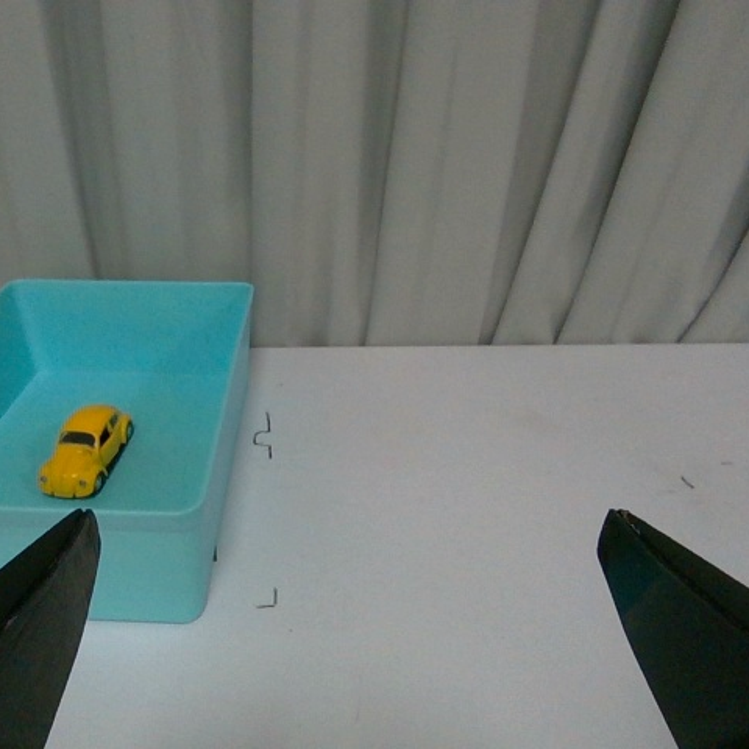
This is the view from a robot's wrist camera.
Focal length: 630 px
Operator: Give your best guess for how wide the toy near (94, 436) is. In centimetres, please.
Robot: 4.6 cm
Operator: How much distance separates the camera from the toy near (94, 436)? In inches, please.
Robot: 18.3 in
